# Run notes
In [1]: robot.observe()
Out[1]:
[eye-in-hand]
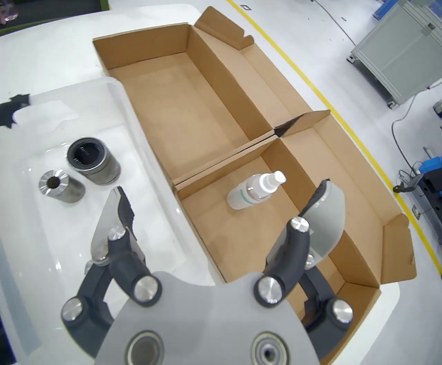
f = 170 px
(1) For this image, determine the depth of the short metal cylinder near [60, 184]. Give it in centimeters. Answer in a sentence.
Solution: From the lens, the short metal cylinder near [60, 184] is about 21.6 centimetres away.
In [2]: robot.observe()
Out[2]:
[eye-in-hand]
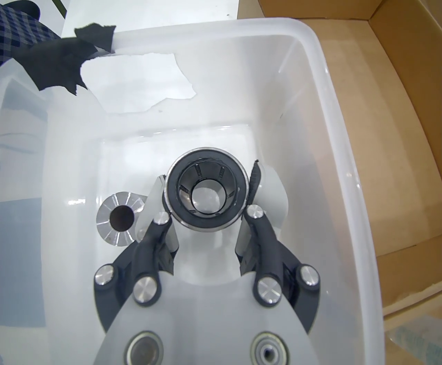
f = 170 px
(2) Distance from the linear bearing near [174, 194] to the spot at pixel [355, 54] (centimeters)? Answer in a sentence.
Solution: A string stretched from the spot at pixel [355, 54] to the linear bearing near [174, 194] would measure 28.9 centimetres.
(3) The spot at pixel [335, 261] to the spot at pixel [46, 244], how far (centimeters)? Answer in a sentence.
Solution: The straight-line distance between the spot at pixel [335, 261] and the spot at pixel [46, 244] is 24.4 centimetres.
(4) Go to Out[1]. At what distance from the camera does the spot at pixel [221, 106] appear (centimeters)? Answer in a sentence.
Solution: Measured from the camera, the spot at pixel [221, 106] is 37.9 centimetres away.
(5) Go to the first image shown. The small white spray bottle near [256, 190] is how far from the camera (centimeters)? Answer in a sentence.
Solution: The small white spray bottle near [256, 190] appears at a camera distance of 21.4 centimetres.
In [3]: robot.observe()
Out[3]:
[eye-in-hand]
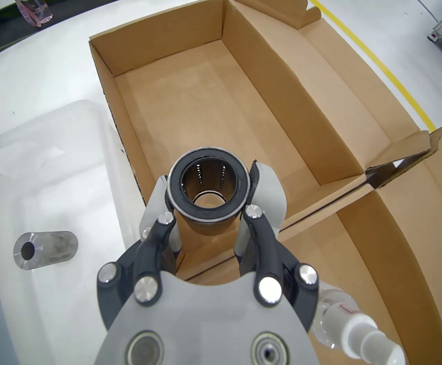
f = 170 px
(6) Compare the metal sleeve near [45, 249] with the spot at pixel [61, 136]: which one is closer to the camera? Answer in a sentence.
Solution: Of the metal sleeve near [45, 249] and the spot at pixel [61, 136], the shallower in depth is the metal sleeve near [45, 249].
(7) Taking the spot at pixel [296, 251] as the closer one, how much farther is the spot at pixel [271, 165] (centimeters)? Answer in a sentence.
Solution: Taking the spot at pixel [296, 251] as the reference, the spot at pixel [271, 165] is farther away by 3.0 centimetres.
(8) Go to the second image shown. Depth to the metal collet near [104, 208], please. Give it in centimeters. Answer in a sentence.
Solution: The metal collet near [104, 208] has a depth from the camera of 11.7 centimetres.
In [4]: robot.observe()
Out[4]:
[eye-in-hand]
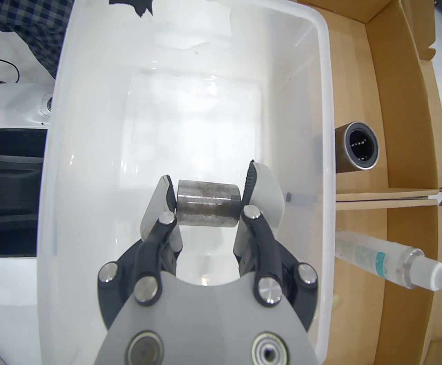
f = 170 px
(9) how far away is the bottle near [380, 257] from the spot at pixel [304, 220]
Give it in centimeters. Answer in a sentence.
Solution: The distance of the spot at pixel [304, 220] from the bottle near [380, 257] is about 10.9 centimetres.
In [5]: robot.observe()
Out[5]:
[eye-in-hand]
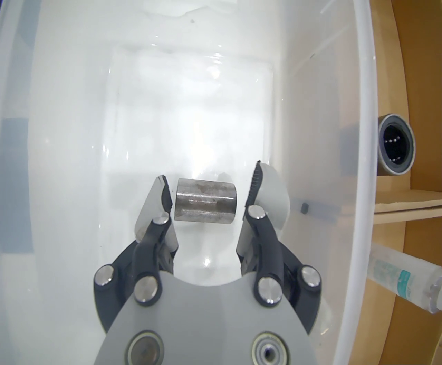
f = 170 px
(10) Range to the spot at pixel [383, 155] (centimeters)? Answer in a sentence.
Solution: In this image, the depth of the spot at pixel [383, 155] is roughly 11.8 centimetres.
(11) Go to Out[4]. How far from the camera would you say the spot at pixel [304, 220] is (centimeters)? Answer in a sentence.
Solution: The distance from the camera to the spot at pixel [304, 220] is 13.1 centimetres.
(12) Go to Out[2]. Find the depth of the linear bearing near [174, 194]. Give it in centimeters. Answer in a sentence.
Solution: Judging by eye, the linear bearing near [174, 194] is 10.0 centimetres from the camera.
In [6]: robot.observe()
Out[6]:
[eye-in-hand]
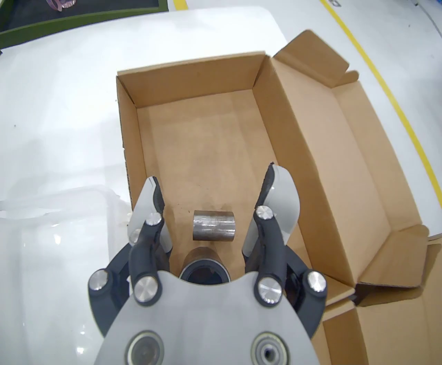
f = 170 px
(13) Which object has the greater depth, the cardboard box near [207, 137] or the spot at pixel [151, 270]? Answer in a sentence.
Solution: Depth comparison of the cardboard box near [207, 137] and the spot at pixel [151, 270]: the farther is the cardboard box near [207, 137].
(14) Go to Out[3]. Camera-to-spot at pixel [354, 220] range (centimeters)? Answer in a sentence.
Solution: The z-distance from the camera to the spot at pixel [354, 220] is 18.8 centimetres.
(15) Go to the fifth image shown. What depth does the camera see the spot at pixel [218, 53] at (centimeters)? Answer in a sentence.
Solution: The camera depth at the spot at pixel [218, 53] is 17.1 centimetres.
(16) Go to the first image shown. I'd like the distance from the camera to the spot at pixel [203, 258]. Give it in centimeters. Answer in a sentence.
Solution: The distance from the camera to the spot at pixel [203, 258] is 18.0 centimetres.
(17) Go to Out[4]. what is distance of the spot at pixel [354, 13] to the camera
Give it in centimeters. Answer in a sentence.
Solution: Seen from the camera, the spot at pixel [354, 13] lies at a depth of 25.0 centimetres.
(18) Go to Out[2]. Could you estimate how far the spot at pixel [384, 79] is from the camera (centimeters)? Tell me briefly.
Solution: The spot at pixel [384, 79] sits 18.9 centimetres from the camera.
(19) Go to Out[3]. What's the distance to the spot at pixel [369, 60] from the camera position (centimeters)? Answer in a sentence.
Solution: The camera sees the spot at pixel [369, 60] at a depth of 108.9 centimetres.
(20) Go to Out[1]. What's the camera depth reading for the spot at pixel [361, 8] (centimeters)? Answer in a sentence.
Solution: The distance from the camera to the spot at pixel [361, 8] is 303.3 centimetres.
